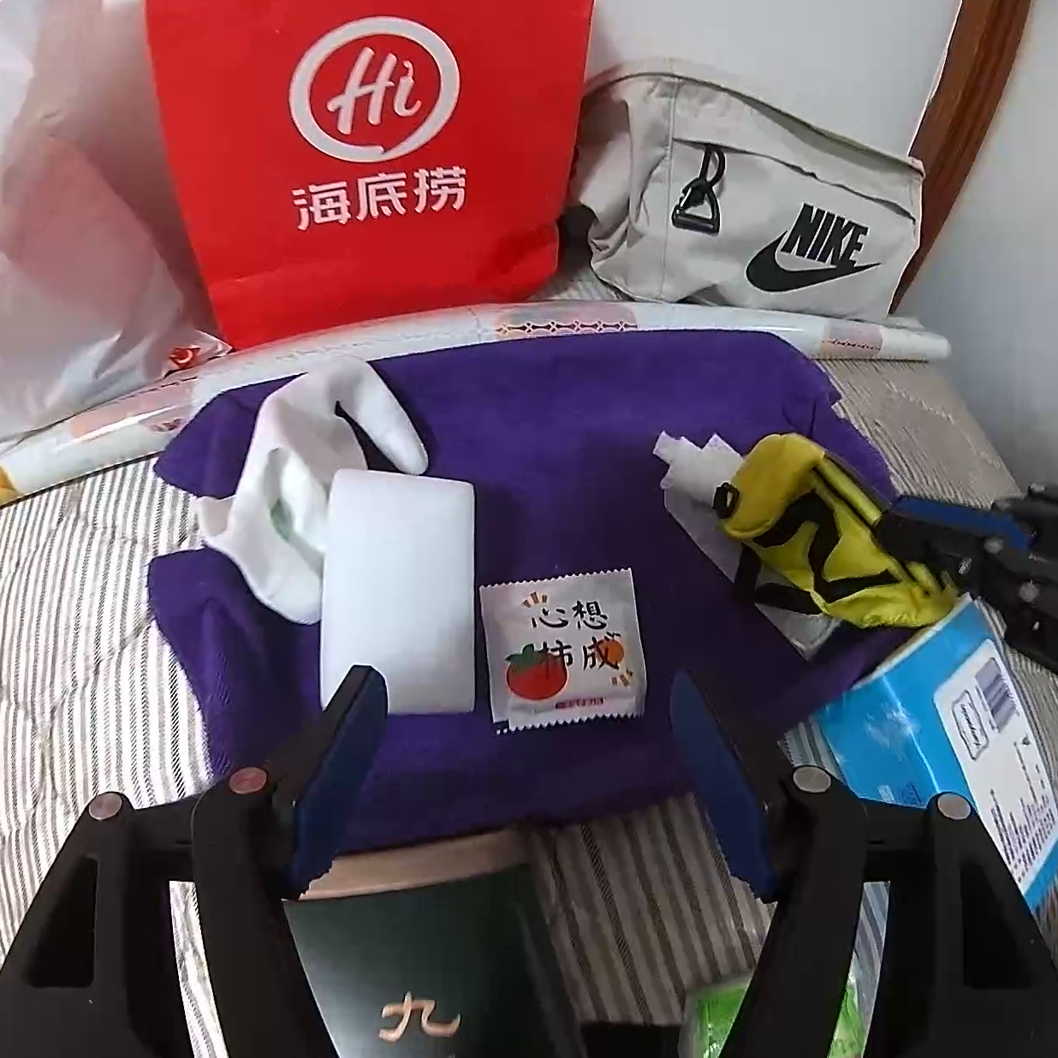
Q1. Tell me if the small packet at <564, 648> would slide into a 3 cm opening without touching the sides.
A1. no

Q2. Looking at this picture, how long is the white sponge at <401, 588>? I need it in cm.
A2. 7.9 cm

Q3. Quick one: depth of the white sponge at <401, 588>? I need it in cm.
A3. 16.5 cm

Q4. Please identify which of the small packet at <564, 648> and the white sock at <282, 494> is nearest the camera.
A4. the white sock

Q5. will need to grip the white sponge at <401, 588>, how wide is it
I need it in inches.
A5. 2.0 in

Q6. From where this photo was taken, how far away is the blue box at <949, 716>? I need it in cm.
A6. 14.7 cm

